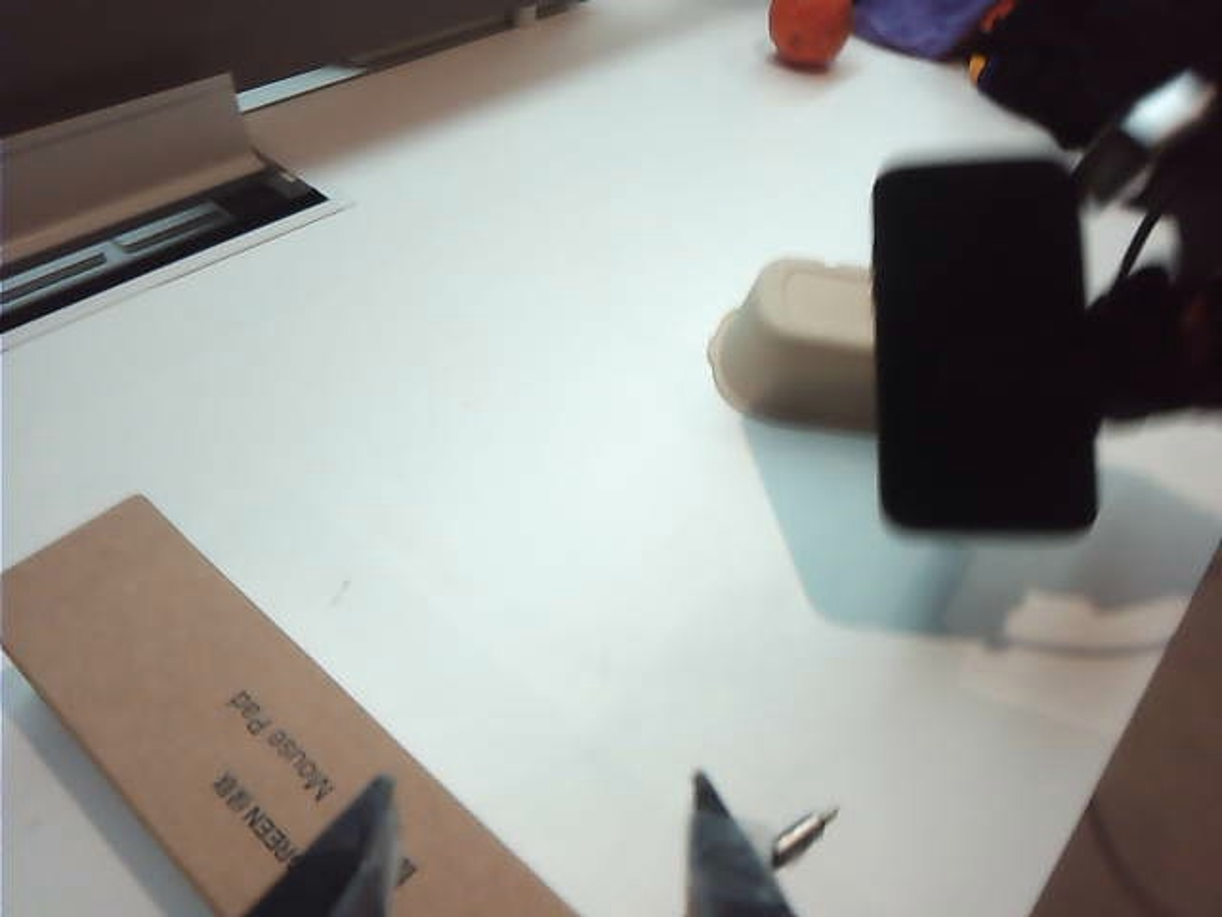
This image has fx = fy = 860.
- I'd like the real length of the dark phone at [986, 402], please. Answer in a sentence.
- End to end, the dark phone at [986, 402] spans about 15.1 centimetres.
